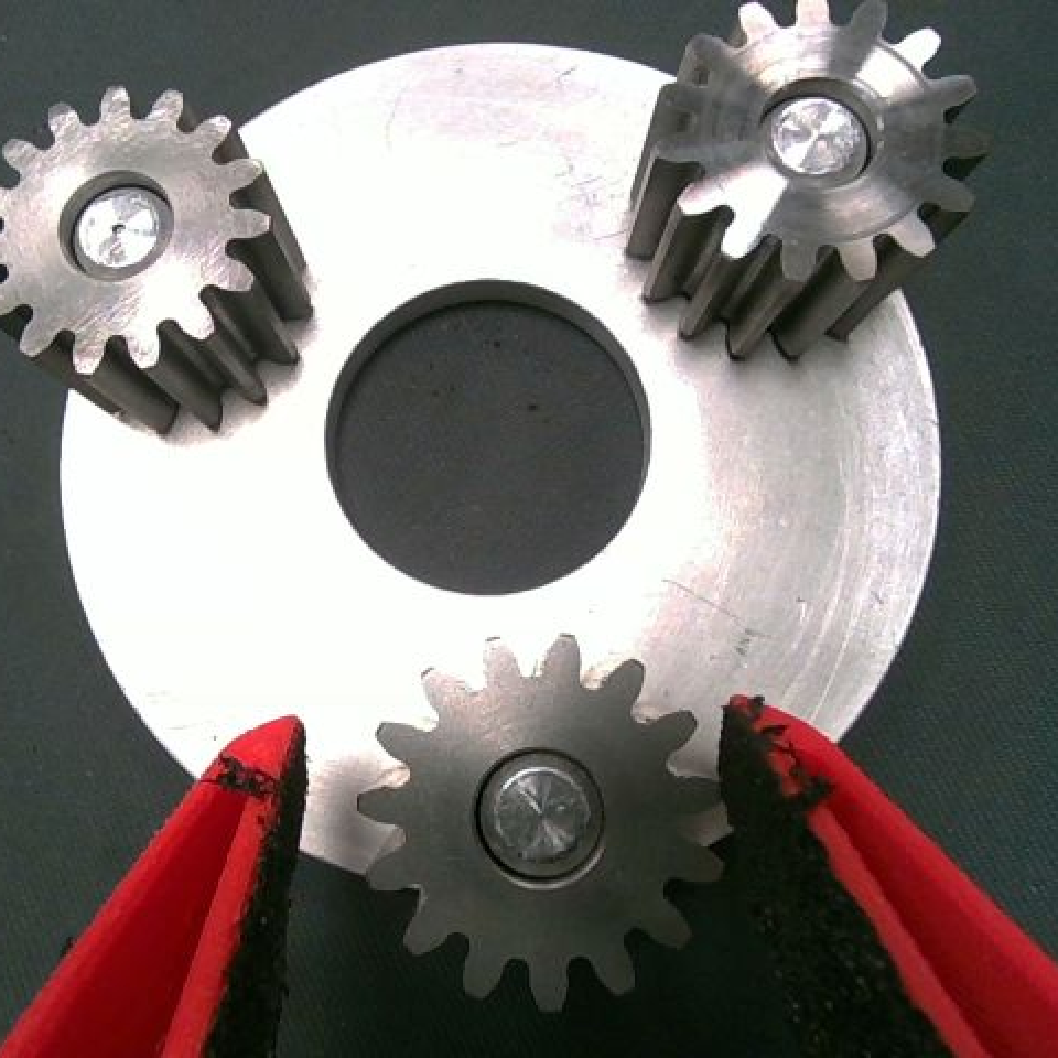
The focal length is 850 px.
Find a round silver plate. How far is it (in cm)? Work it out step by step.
Location: (452, 175)
Edges: (72, 549), (908, 316)
Size in the image = sqrt((908 - 72)^2 + (549 - 316)^2) = 868 px
True size: about 13.3 cm
Depth = focal length * true size / size in the image = 850 * 13.3 / 868 = 13.0 cm
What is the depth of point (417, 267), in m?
0.135
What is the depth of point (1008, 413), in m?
0.133
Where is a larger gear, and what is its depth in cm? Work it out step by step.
Location: (805, 159)
Edges: (685, 57), (900, 278)
Size in the image = sqrt((900 - 685)^2 + (278 - 57)^2) = 308 px
True size: about 4.1 cm
Depth = focal length * true size / size in the image = 850 * 4.1 / 308 = 11.3 cm
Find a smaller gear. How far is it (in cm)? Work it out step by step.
Location: (541, 805)
Edges: (534, 674), (545, 1009)
Size in the image = sqrt((545 - 534)^2 + (1009 - 674)^2) = 335 px
True size: about 3.6 cm
Depth = focal length * true size / size in the image = 850 * 3.6 / 335 = 9.1 cm
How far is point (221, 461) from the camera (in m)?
0.130
